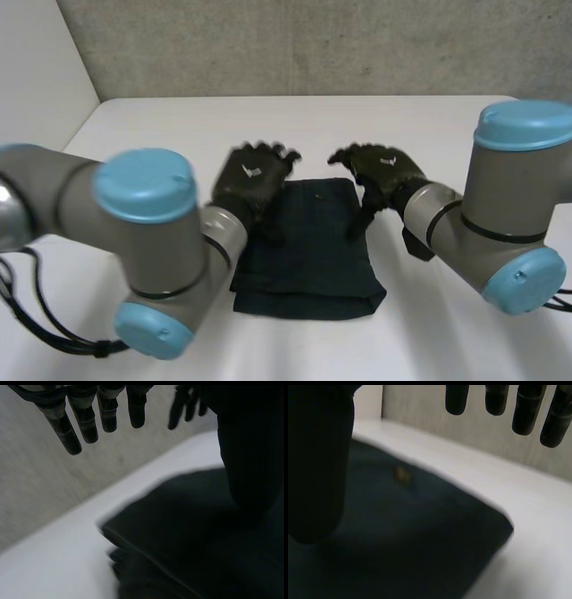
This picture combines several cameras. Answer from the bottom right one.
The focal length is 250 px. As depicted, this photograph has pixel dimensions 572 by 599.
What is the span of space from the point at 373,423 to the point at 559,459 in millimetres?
590

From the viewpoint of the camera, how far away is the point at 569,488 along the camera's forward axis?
21.38 inches

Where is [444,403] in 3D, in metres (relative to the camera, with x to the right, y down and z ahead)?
(0.045, -0.268, 0.764)

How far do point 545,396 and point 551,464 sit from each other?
16.1 cm

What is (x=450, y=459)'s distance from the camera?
2.026ft

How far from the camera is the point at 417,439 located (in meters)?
0.74

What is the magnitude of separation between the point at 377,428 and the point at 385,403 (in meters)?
0.18

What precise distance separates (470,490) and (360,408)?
57.2 cm

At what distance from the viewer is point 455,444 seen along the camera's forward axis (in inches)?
29.79

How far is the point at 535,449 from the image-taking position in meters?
0.62

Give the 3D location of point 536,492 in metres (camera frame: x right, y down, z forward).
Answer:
(0.223, 0.001, 0.506)

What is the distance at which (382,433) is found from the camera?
0.75 m

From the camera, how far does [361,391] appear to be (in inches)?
33.31

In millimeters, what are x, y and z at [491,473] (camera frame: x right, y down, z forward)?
(141, -42, 567)

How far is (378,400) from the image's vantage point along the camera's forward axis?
0.91 meters

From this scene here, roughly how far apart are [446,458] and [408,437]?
0.576ft

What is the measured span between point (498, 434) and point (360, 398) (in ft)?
1.57

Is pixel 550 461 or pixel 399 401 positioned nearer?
pixel 550 461

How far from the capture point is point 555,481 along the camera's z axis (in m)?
0.57
